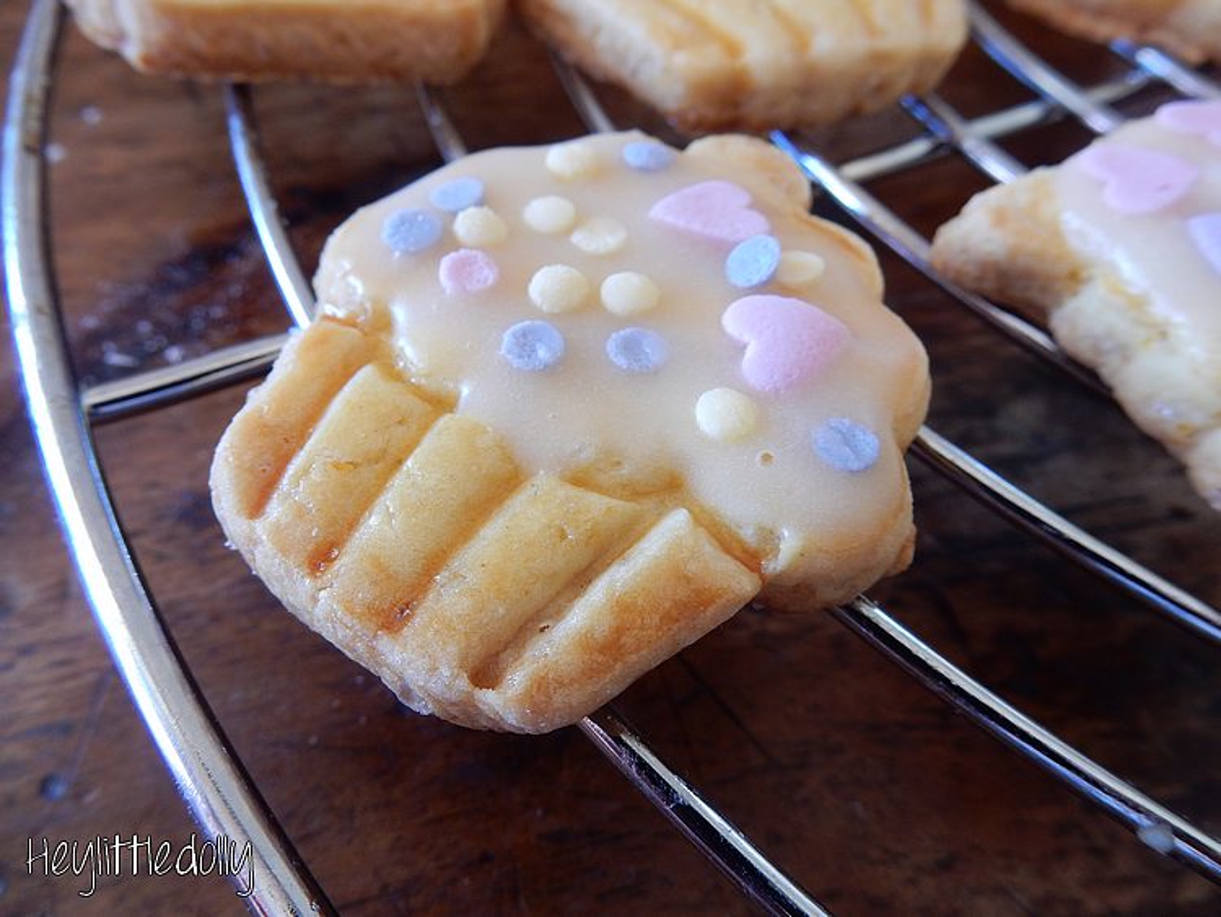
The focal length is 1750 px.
How much is the distance from the pink heart sprinkle at pixel <783, 339> to the white icing glaze at pixel <689, 329>? [cm]
0.8cm

teleop here, will the cupcake-shaped cookie at pixel <578, 422> fit between the pads at 2cm open?
no

Find the true width of the pink heart sprinkle at pixel <783, 339>. [cm]
1.0cm

How big is the white icing glaze at pixel <689, 329> along its longest side? [cm]
5.0cm

How far does the camera sit from the cupcake-shaped cookie at pixel <578, 422>? [cm]
14.1cm

